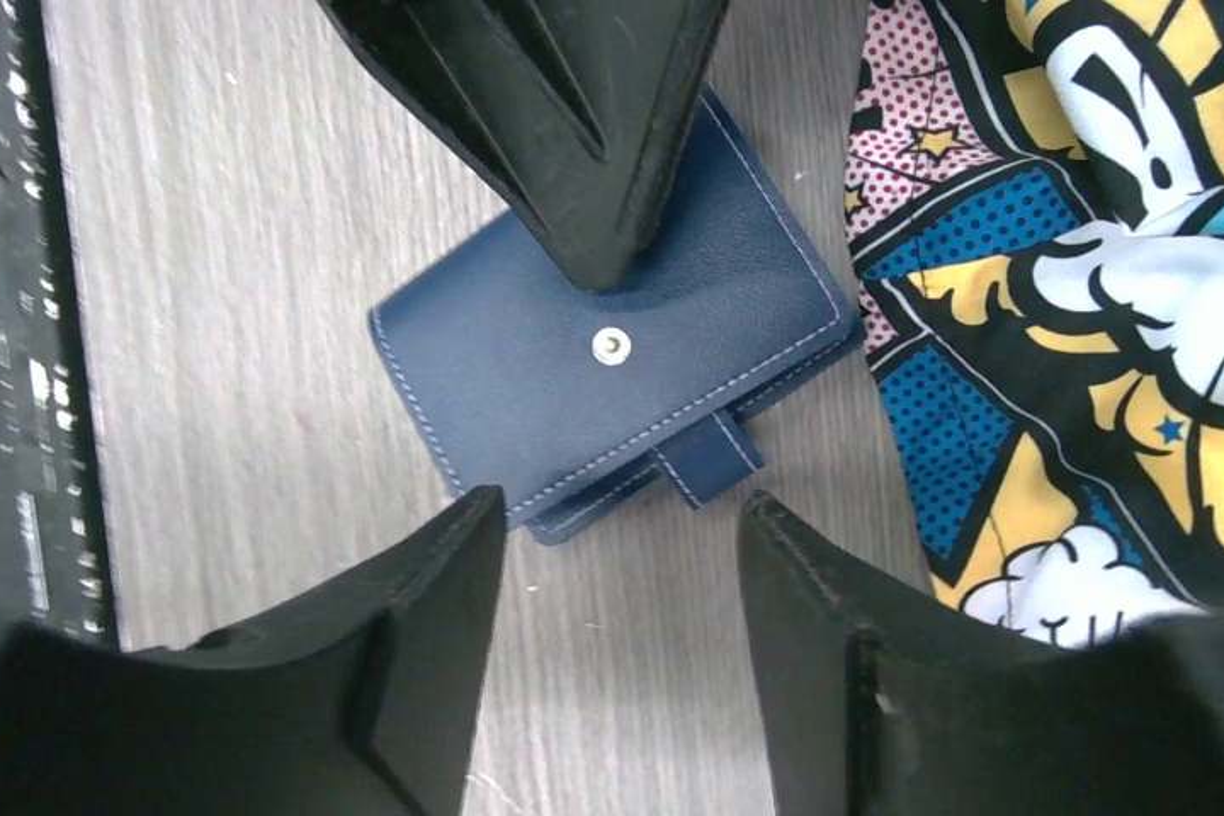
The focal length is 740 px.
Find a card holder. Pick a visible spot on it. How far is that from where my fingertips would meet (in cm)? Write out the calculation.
Where the fingertips would meet: pixel (615, 506), depth: about 14.9 cm
Card holder: pixel (582, 395), depth: about 17.6 cm
Forward = object depth - fingertip depth = 17.6 - 14.9 = 2.7 cm
Right of the fingertips: about -0.8 cm
Down from the fingertips: about -2.3 cm
Distance = sqrt(forward^2 + right^2 + down^2) = sqrt(2.7^2 + (-0.8)^2 + (-2.3)^2) = 3.6 cm
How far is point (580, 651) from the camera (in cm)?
20.6
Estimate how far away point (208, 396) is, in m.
0.217
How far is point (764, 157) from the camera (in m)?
0.189
